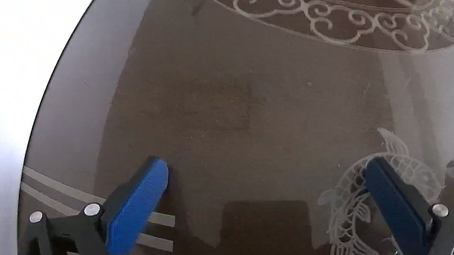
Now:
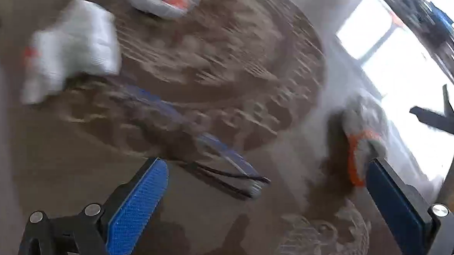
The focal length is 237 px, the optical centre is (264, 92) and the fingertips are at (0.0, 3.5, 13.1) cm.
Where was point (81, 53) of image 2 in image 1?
out of view
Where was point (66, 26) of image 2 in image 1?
out of view
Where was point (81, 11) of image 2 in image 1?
out of view
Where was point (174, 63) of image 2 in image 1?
out of view
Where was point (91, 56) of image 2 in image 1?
out of view
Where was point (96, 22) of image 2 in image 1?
out of view
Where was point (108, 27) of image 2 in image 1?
out of view
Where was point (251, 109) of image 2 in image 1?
[382, 18]
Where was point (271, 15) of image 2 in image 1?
out of view
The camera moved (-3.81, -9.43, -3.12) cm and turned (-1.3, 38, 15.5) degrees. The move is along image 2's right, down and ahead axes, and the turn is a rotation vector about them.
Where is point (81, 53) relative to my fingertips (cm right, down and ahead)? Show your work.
Same point in image 1: out of view, so can't triangulate
Depth by eye ~ 15.3 cm
Right of the camera ~ -15.3 cm
Down from the camera ~ -3.3 cm
Offset = (right, down, depth) - fingertips = (-15.3, -3.3, 15.3) - (0.0, 3.5, 13.1) = (-15.3, -6.8, 2.2) cm
Would the fingertips close on that exact spot? no
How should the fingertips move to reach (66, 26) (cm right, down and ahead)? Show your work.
Same point in image 1: out of view, so can't triangulate
Depth by eye ~ 15.3 cm
Right of the camera ~ -18.1 cm
Down from the camera ~ -6.0 cm
Offset = (right, down, depth) - fingertips = (-18.1, -6.0, 15.3) - (0.0, 3.5, 13.1) = (-18.1, -9.5, 2.2) cm
Would the fingertips close on that exact spot? no
